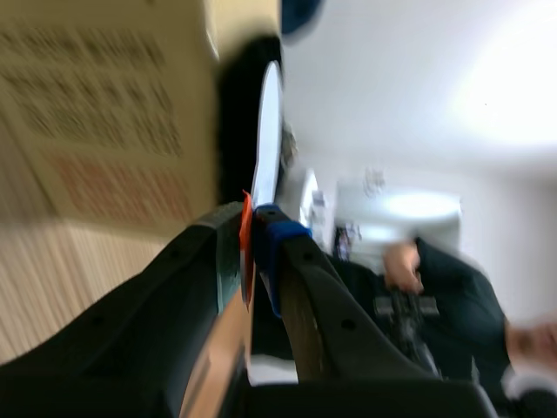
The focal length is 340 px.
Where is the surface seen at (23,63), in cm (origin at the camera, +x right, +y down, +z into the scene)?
(-9.7, -5.4, 12.5)

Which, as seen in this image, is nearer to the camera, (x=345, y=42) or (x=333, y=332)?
(x=333, y=332)

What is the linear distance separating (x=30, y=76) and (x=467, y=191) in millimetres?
2481

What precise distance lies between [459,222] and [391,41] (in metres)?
1.435

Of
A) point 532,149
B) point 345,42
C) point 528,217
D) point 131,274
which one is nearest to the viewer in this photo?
point 131,274

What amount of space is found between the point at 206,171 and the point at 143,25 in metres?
0.054

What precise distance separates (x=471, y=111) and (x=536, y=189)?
0.986 metres

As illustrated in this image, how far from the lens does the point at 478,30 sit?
113.4cm

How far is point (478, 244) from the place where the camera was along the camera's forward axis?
219.3 cm

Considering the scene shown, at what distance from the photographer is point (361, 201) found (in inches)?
95.77

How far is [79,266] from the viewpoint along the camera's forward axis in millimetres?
206

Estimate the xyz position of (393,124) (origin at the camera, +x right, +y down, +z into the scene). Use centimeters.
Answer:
(59.1, -44.6, 182.6)

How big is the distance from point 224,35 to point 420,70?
1485 millimetres

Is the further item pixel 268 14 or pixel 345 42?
pixel 345 42

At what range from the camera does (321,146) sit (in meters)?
2.292

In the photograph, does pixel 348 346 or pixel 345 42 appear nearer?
pixel 348 346

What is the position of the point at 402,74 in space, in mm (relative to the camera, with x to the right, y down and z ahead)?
(504, -563, 1437)

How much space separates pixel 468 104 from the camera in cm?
152.3

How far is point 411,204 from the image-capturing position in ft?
7.687

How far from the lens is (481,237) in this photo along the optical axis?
2.189 meters

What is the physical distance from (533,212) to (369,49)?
1608 mm

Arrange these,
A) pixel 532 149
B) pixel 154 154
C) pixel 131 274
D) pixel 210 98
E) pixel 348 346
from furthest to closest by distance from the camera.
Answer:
pixel 532 149 → pixel 131 274 → pixel 154 154 → pixel 210 98 → pixel 348 346

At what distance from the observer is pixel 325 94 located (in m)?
1.702
